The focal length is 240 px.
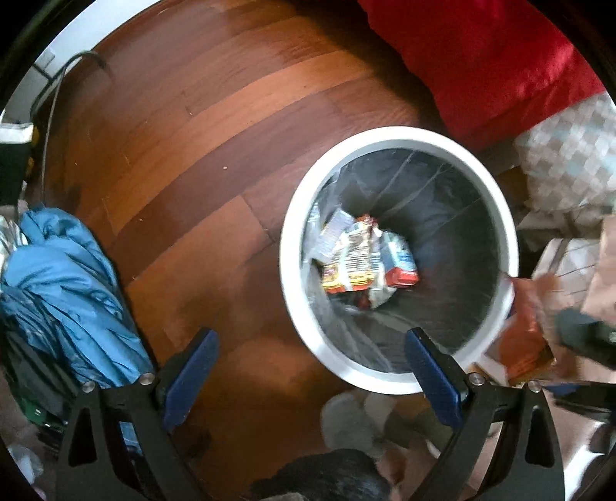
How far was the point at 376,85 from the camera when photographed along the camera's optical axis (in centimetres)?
46.3

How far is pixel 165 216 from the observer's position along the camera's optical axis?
42.6cm

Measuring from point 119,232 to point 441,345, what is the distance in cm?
64.0

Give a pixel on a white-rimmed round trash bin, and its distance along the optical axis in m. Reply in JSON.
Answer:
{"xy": [296, 215], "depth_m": 0.177}

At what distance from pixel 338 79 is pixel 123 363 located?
765mm

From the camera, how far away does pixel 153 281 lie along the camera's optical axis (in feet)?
1.39

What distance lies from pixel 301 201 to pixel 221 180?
1.093 ft

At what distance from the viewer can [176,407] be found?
63 millimetres

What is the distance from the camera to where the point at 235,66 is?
0.44 metres

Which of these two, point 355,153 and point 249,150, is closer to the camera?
point 355,153

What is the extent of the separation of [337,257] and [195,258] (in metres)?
0.28

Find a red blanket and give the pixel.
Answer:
[481,58]

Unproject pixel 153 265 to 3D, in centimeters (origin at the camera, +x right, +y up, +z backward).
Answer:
(-33.1, -0.7, -42.3)

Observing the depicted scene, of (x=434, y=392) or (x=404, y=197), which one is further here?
(x=404, y=197)

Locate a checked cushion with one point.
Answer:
[569,153]

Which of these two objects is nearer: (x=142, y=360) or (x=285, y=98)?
(x=142, y=360)

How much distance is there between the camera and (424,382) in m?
0.09

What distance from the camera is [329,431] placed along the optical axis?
39.9 centimetres

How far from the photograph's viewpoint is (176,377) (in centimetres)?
6.9

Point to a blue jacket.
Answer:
[62, 292]

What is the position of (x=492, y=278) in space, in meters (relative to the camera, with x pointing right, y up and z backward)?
(0.208, -0.019, -0.211)
